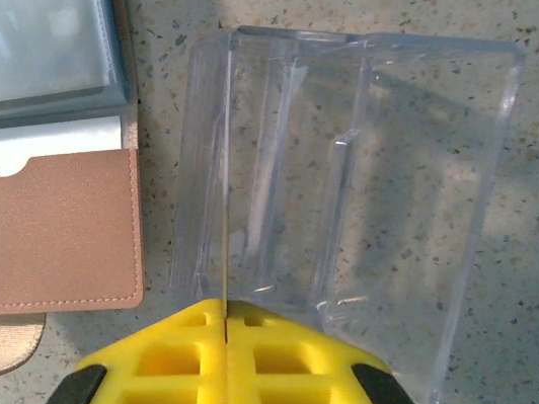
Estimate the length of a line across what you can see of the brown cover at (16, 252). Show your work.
Real size: about 5.0 cm
Endpoints: (13, 176), (20, 312)
Size in the image = sqrt((20 - 13)^2 + (312 - 176)^2) = 136 px
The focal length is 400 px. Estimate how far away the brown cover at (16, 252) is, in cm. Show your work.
Distance from the camera = focal length * real size / size in the image = 400 * 5.0 / 136 = 14.7 cm
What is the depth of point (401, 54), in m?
0.147
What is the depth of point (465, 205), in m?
0.156
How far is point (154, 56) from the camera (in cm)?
15.4
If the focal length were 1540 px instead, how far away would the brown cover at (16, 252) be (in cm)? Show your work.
Distance from the camera = focal length * real size / size in the image = 1540 * 5.0 / 136 = 56.6 cm
